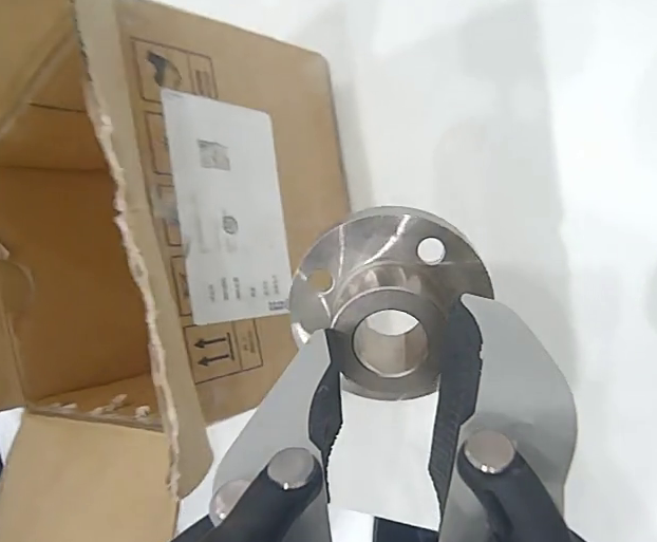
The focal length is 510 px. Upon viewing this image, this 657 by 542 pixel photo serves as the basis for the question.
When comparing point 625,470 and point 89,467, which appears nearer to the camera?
point 625,470

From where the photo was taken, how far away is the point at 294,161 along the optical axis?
0.351 m

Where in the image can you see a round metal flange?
(386, 312)

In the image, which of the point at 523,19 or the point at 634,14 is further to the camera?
the point at 523,19

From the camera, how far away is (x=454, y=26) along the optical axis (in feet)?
1.058

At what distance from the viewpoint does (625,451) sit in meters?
0.260

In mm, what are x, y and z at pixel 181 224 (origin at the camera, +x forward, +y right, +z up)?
(283, -78, 22)

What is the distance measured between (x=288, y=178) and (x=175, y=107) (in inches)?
3.23

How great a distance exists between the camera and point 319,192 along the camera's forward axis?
36.7 centimetres

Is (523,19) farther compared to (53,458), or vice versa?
(53,458)

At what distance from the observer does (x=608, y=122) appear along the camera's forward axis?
0.860ft

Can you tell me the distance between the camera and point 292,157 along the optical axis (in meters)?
0.350

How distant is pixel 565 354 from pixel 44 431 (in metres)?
0.409

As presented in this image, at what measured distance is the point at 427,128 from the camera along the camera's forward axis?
341mm

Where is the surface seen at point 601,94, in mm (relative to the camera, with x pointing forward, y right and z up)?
(264, 142, 94)

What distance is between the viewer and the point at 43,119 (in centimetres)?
44.3

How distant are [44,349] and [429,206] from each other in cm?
40.1

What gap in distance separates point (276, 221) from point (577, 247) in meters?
0.183
